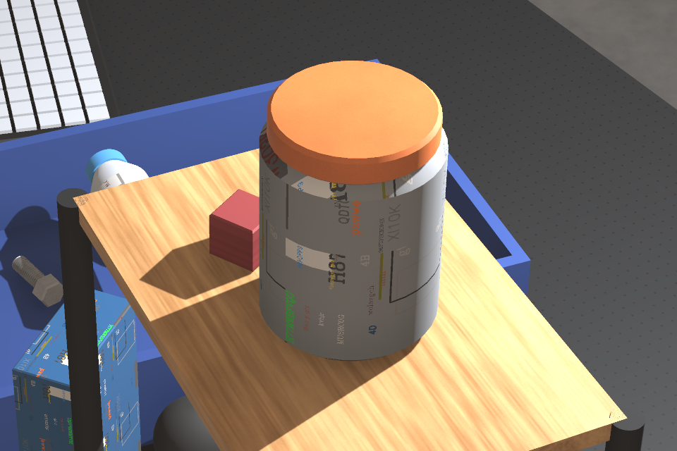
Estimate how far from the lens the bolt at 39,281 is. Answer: around 1.60 m
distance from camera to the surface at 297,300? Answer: around 1.06 m
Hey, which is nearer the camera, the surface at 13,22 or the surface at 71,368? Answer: the surface at 71,368
